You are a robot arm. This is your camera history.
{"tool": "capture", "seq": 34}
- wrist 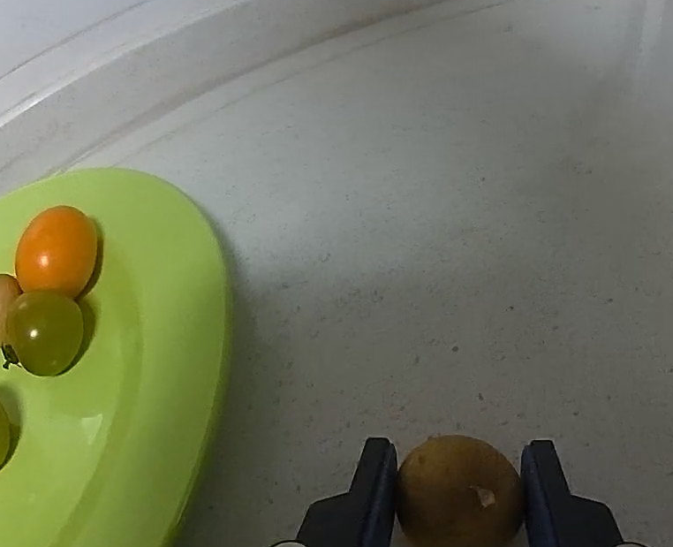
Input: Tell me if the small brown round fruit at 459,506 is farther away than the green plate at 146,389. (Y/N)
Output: N
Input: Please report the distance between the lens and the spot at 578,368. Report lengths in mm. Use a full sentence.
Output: The distance from the camera to the spot at 578,368 is 138 millimeters.
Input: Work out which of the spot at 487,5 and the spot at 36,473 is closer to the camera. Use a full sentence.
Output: In this photo, of the spot at 487,5 and the spot at 36,473, the one closer to the camera is the spot at 36,473.
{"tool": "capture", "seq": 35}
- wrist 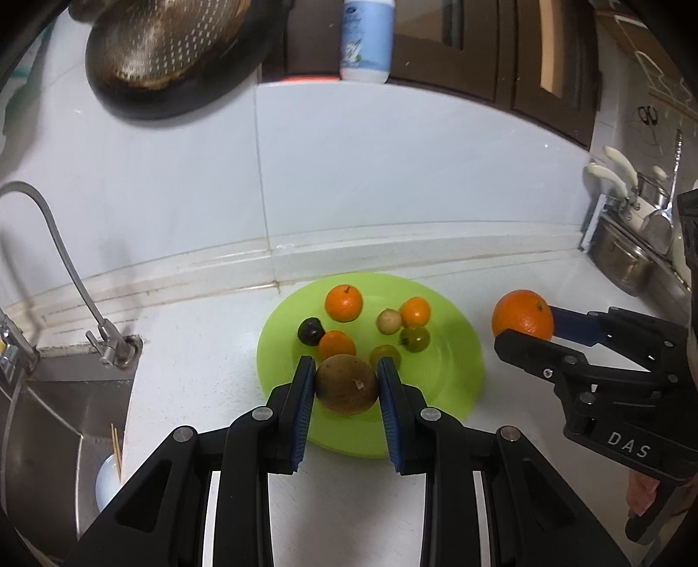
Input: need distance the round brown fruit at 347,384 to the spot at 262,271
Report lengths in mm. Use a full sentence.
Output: Taking depth into account, the round brown fruit at 347,384 and the spot at 262,271 are 262 millimeters apart.
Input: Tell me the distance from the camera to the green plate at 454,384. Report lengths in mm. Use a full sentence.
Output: The range from the camera to the green plate at 454,384 is 222 millimeters.
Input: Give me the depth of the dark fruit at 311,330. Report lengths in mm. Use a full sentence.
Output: The camera sees the dark fruit at 311,330 at a depth of 253 millimeters.
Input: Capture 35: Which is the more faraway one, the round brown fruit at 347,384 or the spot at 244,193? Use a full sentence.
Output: As for the round brown fruit at 347,384 and the spot at 244,193, the farther away is the spot at 244,193.
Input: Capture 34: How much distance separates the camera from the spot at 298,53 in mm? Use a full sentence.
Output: The spot at 298,53 has a depth from the camera of 313 millimeters.
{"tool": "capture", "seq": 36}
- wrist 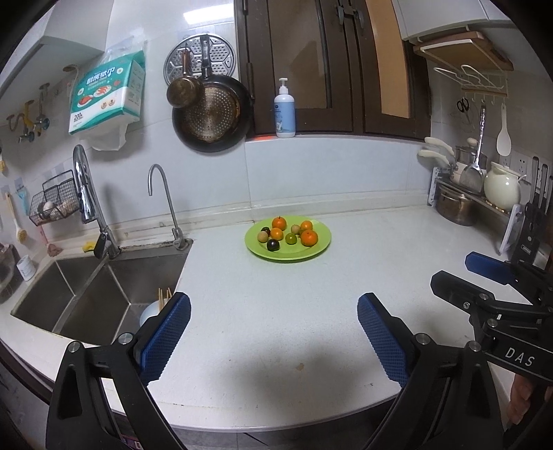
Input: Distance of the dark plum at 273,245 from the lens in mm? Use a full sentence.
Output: The dark plum at 273,245 has a depth from the camera of 499 millimeters.
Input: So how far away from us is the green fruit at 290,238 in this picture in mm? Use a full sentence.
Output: From where the picture was taken, the green fruit at 290,238 is about 519 millimeters away.
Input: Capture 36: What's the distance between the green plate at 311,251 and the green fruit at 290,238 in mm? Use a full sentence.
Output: A string stretched from the green plate at 311,251 to the green fruit at 290,238 would measure 69 millimeters.
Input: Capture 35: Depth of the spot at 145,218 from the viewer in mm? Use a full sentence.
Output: Along the camera's viewing axis, the spot at 145,218 is 248 millimeters out.
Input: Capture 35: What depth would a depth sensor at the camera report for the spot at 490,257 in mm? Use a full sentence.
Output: Looking through the camera, the spot at 490,257 is about 417 millimeters away.
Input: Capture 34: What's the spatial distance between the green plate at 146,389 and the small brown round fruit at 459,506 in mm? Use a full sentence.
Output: The green plate at 146,389 and the small brown round fruit at 459,506 are 94 millimeters apart.
